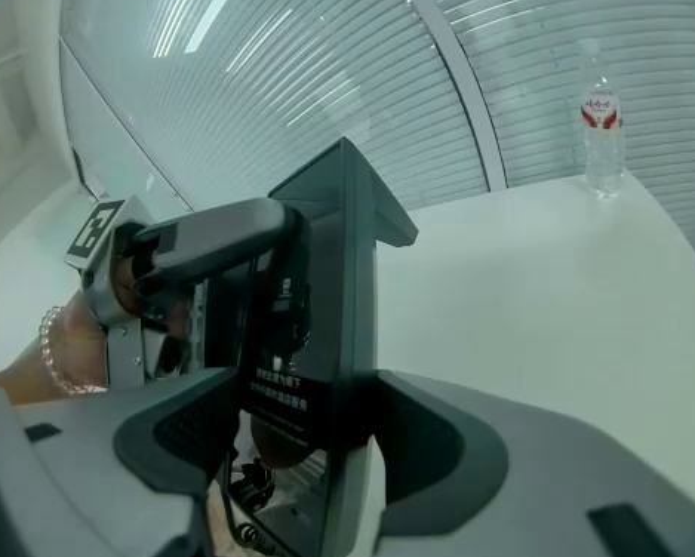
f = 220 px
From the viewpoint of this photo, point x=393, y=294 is 14.9 in away.
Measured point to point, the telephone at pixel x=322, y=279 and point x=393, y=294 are 11.3 in apart.
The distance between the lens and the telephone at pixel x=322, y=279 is 4.2 in.
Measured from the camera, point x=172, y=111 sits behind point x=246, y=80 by 3.9 in.
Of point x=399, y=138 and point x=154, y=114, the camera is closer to point x=399, y=138.
